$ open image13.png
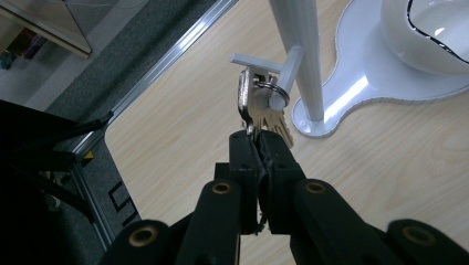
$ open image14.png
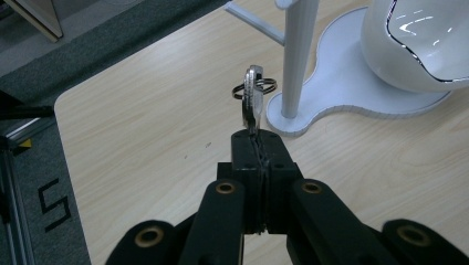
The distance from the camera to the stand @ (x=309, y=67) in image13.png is 16.0 cm.
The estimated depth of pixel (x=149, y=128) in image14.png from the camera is 33.9 cm.
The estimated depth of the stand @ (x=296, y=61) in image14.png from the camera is 19.6 cm.
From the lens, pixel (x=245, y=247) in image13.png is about 31.0 cm away.
